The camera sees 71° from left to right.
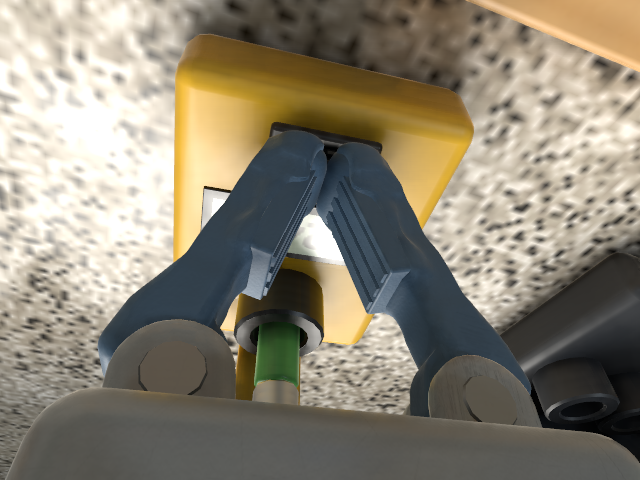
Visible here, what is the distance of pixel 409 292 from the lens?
0.303ft

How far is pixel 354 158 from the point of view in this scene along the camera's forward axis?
0.107 meters

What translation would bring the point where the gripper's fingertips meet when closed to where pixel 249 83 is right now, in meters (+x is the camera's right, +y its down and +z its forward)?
(-0.017, -0.018, -0.014)

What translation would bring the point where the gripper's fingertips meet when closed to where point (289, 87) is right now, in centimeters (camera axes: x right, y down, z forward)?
(-0.8, -1.8, -1.2)

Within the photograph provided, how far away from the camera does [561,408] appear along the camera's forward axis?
0.646 feet

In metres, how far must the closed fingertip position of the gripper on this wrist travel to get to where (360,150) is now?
0.016

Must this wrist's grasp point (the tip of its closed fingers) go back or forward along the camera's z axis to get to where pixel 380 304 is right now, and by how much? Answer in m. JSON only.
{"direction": "back", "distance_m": 0.023}

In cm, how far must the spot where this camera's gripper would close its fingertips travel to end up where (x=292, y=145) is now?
1.9

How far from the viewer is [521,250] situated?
185 mm

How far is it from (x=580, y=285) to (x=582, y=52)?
0.342 ft

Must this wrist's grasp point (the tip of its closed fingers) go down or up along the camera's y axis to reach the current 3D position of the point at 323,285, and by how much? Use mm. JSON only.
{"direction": "down", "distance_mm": 36}

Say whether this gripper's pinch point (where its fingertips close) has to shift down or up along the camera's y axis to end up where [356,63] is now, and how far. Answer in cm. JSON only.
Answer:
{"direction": "up", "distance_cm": 3.1}

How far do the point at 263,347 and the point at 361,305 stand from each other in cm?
4.4

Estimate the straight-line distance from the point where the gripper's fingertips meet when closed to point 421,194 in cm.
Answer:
3.2

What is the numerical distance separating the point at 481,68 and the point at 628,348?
147mm

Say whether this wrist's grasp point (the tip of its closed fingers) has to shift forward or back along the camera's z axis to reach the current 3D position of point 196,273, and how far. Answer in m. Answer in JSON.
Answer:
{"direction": "back", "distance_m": 0.043}

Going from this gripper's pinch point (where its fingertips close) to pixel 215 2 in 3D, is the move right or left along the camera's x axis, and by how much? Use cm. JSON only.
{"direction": "left", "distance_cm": 2.7}

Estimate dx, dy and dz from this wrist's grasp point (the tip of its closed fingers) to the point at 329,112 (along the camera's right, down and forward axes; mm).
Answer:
(2, -13, -9)

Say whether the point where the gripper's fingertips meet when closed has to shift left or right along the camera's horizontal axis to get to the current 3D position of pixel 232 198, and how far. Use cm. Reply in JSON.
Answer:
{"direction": "left", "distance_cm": 1.9}

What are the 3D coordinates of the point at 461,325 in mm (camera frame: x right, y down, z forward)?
(27, 16, 85)
